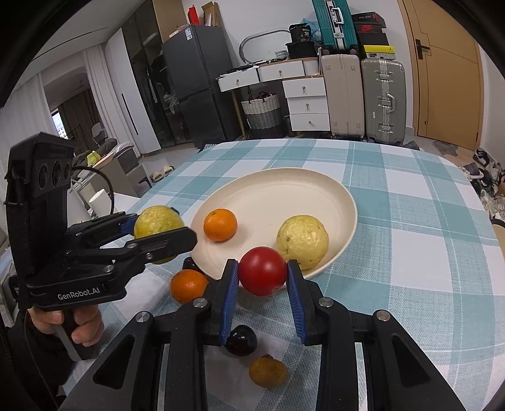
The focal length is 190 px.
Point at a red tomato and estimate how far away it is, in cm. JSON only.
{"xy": [262, 271], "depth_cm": 11.1}
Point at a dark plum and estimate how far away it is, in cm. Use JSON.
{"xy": [241, 339], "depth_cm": 13.0}
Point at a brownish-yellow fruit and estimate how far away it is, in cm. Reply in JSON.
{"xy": [268, 371], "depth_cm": 10.4}
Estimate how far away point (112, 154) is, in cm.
96.8
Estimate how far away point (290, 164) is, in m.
0.372
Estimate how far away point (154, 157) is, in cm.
303.3
